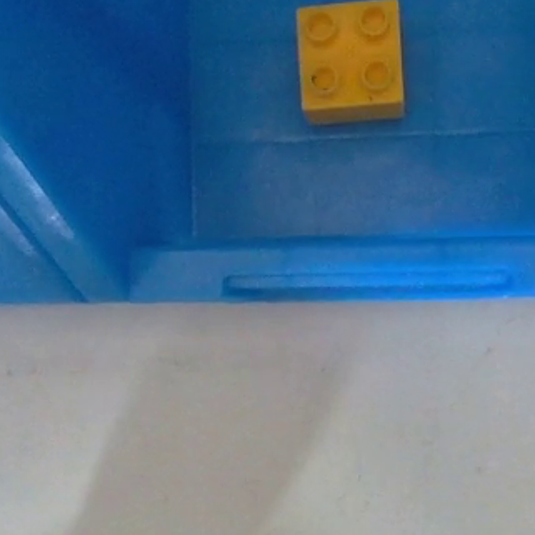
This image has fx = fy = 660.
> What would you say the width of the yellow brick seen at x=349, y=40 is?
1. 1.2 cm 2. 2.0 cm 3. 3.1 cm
3
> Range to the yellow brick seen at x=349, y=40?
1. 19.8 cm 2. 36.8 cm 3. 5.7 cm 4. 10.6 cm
1
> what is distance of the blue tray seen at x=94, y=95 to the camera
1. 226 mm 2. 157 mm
2
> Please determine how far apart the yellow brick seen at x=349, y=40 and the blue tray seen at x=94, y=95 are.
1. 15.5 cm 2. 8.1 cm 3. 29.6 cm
2
